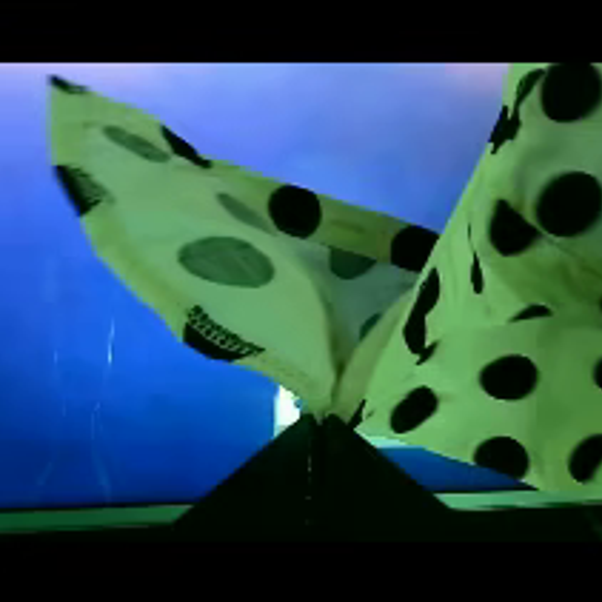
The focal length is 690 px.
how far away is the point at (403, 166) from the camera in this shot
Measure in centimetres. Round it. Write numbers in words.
Thirty-six centimetres
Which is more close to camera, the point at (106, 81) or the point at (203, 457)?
The point at (106, 81)
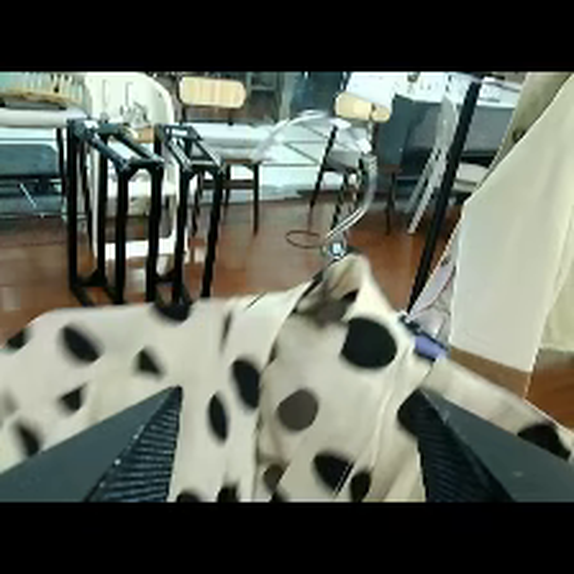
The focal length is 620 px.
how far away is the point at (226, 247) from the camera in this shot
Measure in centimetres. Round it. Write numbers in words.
Three hundred thirty-three centimetres
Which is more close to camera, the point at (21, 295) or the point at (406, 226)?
The point at (21, 295)
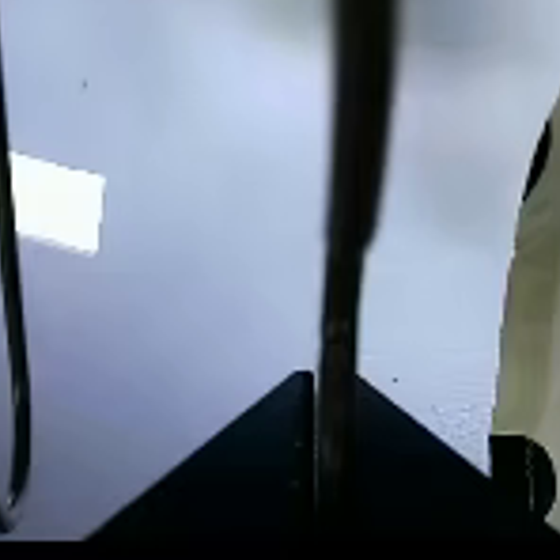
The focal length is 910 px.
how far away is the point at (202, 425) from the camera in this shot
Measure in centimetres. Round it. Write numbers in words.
Twenty-three centimetres
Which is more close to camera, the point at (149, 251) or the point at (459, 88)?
The point at (459, 88)
